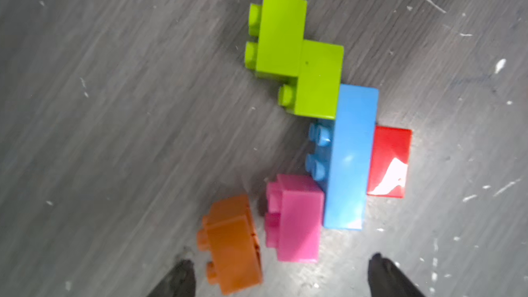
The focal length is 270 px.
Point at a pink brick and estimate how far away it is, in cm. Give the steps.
Pixel: (297, 217)
Opposite edges: (265, 217), (322, 219)
Size in the image = sqrt((322 - 265)^2 + (219 - 217)^2) = 57 px
True size ≈ 2.7 cm
Distance = focal length * true size / size in the image = 270 * 2.7 / 57 = 12.8 cm
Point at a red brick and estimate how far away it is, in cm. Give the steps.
Pixel: (390, 162)
Opposite edges: (385, 196), (394, 127)
Size in the image = sqrt((394 - 385)^2 + (196 - 127)^2) = 70 px
True size ≈ 3.1 cm
Distance = focal length * true size / size in the image = 270 * 3.1 / 70 = 12.0 cm
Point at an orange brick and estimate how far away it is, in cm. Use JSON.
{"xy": [231, 244], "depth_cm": 11.6}
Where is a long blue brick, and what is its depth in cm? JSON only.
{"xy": [348, 160], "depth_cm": 12.1}
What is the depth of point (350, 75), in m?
0.152
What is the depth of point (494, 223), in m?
0.170
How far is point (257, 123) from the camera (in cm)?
14.6
